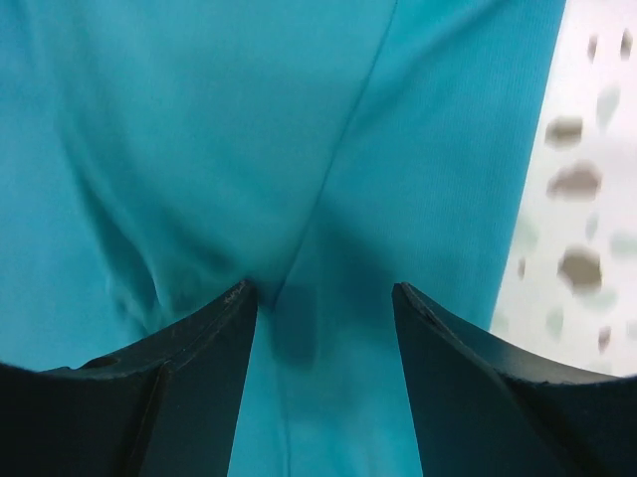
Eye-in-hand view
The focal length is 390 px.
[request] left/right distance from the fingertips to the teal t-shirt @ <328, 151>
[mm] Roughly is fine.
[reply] right by 2 mm
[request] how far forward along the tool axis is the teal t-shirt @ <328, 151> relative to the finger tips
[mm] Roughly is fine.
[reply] about 34 mm
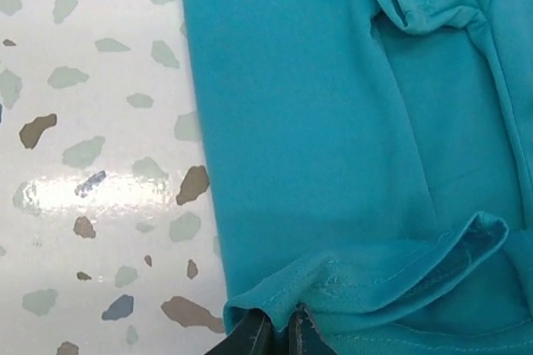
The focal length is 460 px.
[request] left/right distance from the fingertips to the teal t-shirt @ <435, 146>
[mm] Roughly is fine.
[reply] right by 70 mm
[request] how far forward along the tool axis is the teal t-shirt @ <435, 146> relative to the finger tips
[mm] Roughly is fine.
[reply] about 98 mm
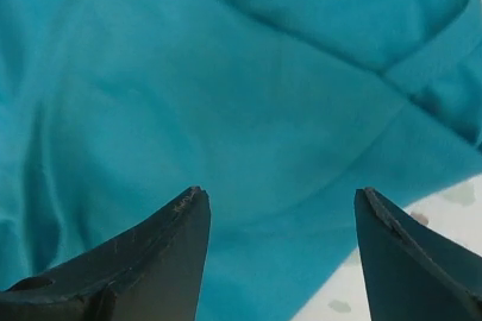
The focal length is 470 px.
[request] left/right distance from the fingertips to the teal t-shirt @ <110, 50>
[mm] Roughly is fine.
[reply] left by 73 mm
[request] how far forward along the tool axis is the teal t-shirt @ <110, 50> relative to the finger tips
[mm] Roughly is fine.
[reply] about 76 mm
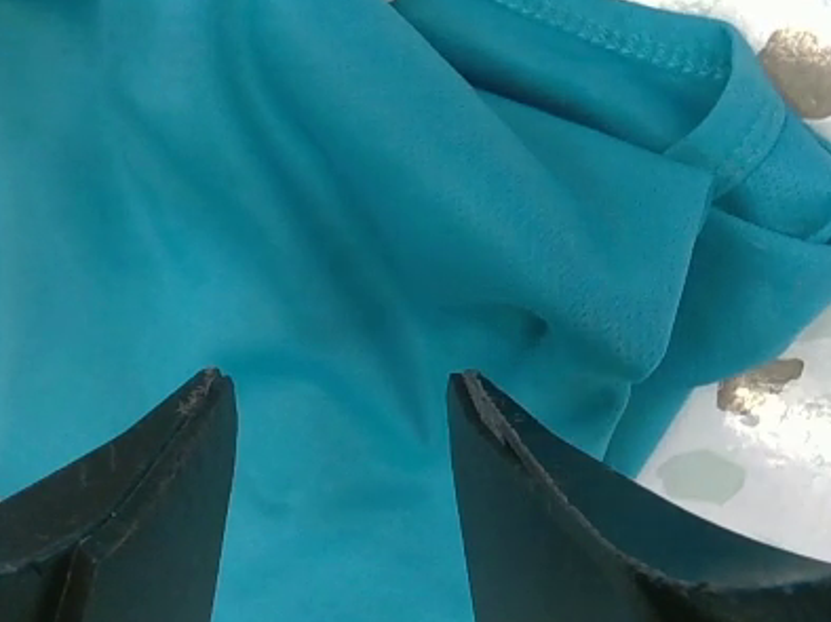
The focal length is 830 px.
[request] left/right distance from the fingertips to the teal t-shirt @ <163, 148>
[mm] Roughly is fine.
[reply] left by 42 mm
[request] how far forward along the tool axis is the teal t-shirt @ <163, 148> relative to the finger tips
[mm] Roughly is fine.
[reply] about 70 mm
